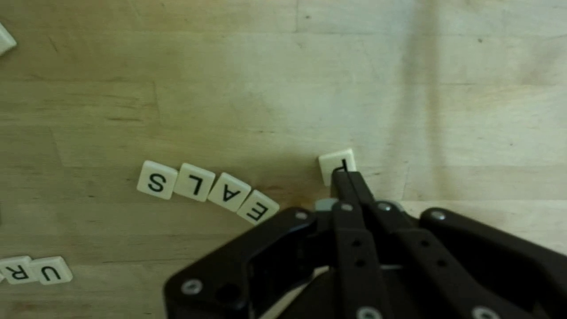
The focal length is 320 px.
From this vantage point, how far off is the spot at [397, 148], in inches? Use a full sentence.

The camera is separated from the spot at [397, 148] by 7.0 inches.

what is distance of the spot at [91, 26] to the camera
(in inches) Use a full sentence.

Seen from the camera, the spot at [91, 26] lies at a depth of 5.8 inches.

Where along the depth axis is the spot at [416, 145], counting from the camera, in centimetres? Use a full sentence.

Relative to the camera, the spot at [416, 145] sits at a depth of 17.8 centimetres.

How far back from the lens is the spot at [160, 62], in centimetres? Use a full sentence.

Along the camera's viewing axis, the spot at [160, 62] is 15.5 centimetres out.

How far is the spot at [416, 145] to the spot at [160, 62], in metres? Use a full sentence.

The direct distance between the spot at [416, 145] and the spot at [160, 62] works out to 0.139 metres.

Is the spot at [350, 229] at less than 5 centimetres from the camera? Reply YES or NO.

NO.

